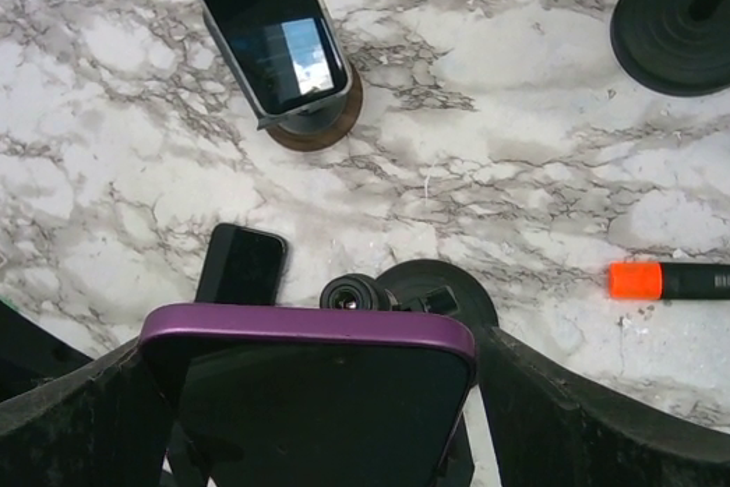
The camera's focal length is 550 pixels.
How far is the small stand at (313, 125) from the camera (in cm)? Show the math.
Real size: about 8.1 cm
Opposite edges: (285, 147), (361, 91)
Size in pixels = sqrt((361 - 285)^2 + (147 - 91)^2) = 94 px
Depth = focal length * real size / size in pixels = 550 * 8.1 / 94 = 47.4 cm
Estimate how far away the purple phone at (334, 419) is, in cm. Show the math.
Real size: about 7.1 cm
Opposite edges: (178, 413), (455, 424)
Size in pixels = sqrt((455 - 178)^2 + (424 - 413)^2) = 277 px
Depth = focal length * real size / size in pixels = 550 * 7.1 / 277 = 14.1 cm
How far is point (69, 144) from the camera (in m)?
0.53
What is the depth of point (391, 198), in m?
0.45
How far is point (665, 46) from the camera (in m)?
0.40
